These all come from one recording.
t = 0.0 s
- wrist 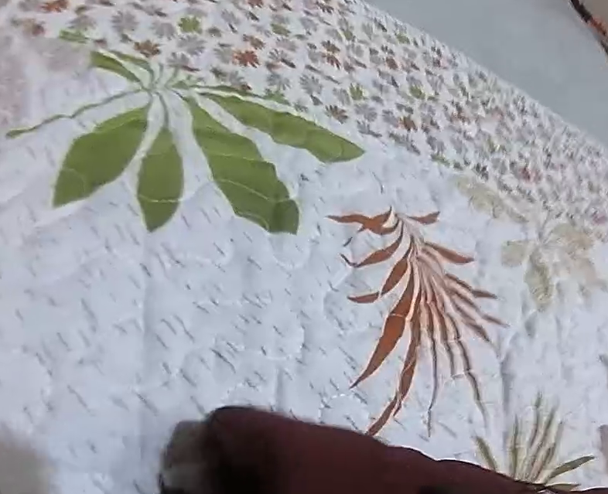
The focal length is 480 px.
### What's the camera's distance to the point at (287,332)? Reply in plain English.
The range from the camera to the point at (287,332) is 144 mm.

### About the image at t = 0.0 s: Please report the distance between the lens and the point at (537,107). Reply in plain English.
The picture puts the point at (537,107) at a depth of 393 mm.

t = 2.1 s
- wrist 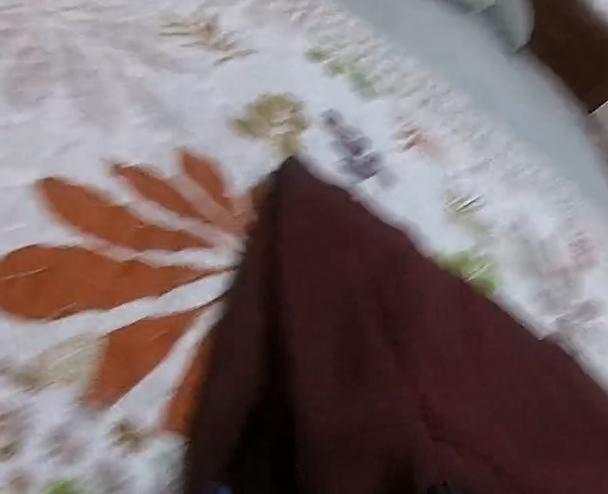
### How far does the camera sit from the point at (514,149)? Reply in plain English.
The z-distance from the camera to the point at (514,149) is 681 mm.

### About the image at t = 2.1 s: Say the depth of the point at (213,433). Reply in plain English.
The point at (213,433) appears at a camera distance of 146 mm.

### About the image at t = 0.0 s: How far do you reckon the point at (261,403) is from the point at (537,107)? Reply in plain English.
The straight-line distance between the point at (261,403) and the point at (537,107) is 394 mm.

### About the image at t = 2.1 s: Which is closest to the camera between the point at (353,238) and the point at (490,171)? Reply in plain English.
Measured from the camera, the closer of the point at (353,238) and the point at (490,171) is the point at (353,238).

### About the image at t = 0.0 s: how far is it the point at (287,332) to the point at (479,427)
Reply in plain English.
The Euclidean distance from the point at (287,332) to the point at (479,427) measures 85 mm.

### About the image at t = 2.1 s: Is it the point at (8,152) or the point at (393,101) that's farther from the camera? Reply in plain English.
Of the point at (8,152) and the point at (393,101), the one farther from the camera is the point at (393,101).

